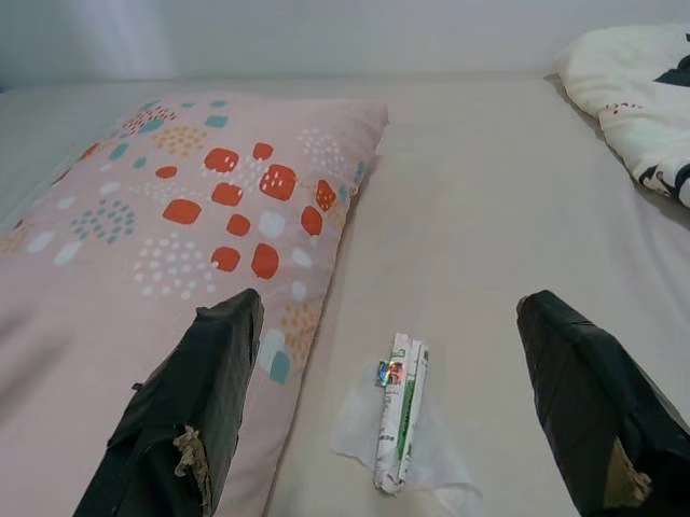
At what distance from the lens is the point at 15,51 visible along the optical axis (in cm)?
93.1

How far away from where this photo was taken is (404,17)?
825mm

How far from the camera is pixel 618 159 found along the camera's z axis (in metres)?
0.630

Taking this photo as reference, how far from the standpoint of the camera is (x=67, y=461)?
0.816 ft

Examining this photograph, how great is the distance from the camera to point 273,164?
1.444 feet

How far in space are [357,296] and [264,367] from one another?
0.584 feet

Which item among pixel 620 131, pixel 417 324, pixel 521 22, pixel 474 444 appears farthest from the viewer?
pixel 521 22

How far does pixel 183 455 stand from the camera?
0.209 ft

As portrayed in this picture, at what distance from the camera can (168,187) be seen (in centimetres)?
39.5

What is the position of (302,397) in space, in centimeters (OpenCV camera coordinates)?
(-4.1, 12.9, 40.2)

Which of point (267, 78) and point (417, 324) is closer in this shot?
point (417, 324)

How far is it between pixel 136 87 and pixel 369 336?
0.797 meters

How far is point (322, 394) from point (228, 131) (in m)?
0.285

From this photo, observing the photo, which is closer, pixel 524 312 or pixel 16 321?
pixel 524 312

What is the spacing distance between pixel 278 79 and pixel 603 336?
36.89 inches

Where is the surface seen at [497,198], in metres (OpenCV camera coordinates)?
(0.203, -0.079, 0.594)

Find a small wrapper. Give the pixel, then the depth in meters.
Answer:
(399, 411), 0.381 meters

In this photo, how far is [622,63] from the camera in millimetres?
732
